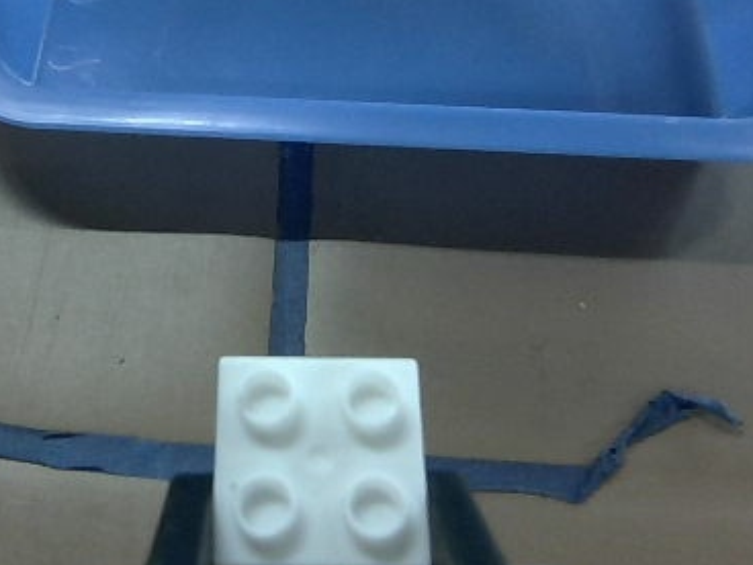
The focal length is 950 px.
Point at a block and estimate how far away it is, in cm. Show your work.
Pixel: (318, 486)
Edge pixels: (215, 469), (422, 469)
Size in the image = 422 − 215 = 207 px
Actual size ≈ 3.1 cm
Depth = focal length × actual size / size in the image = 950 × 3.1 / 207 = 14.2 cm
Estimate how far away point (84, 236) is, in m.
0.28
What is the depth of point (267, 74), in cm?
31.1
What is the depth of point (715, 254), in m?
0.27
